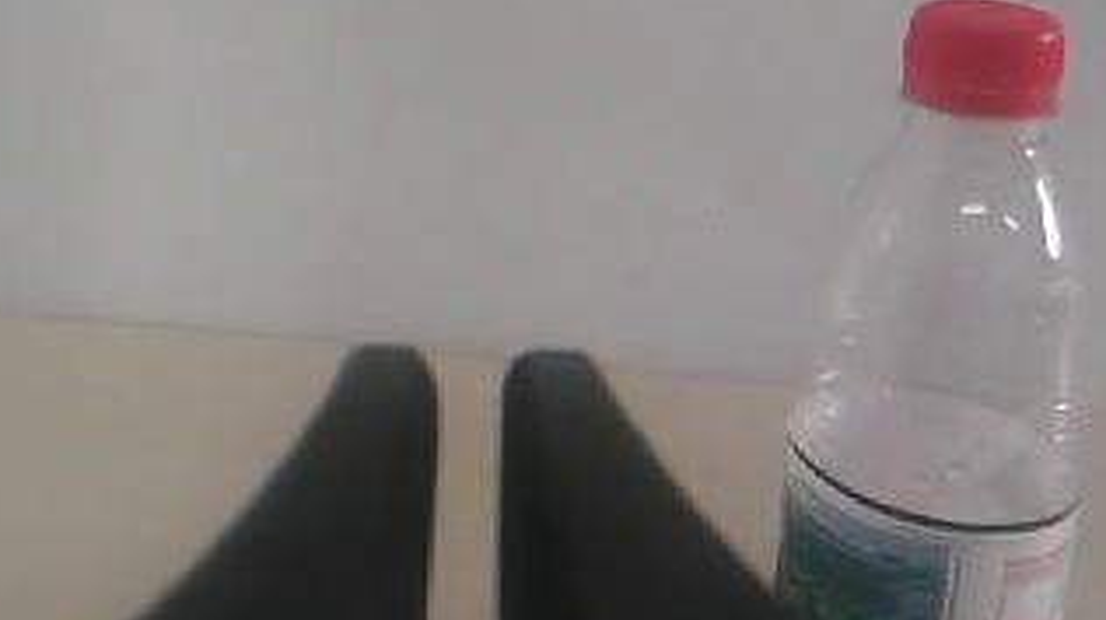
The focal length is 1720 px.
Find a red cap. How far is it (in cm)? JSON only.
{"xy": [974, 54], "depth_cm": 36.9}
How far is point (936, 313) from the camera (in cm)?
37.9
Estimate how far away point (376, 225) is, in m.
0.712
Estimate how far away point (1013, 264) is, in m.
0.376
